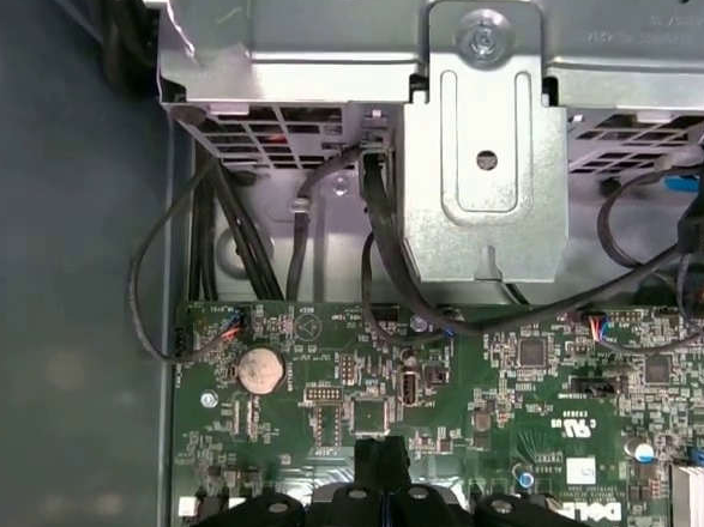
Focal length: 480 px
In this image, the depth of the surface at (263, 368) is roughly 20.9 cm.
The camera is separated from the surface at (228, 151) by 19.7 cm.
From the lens, the surface at (518, 197) is about 13.8 cm away.
The surface at (517, 334) sits 21.8 cm from the camera.
Of the two, the surface at (318, 155) and the surface at (470, 58), the one nearest the camera is the surface at (470, 58).
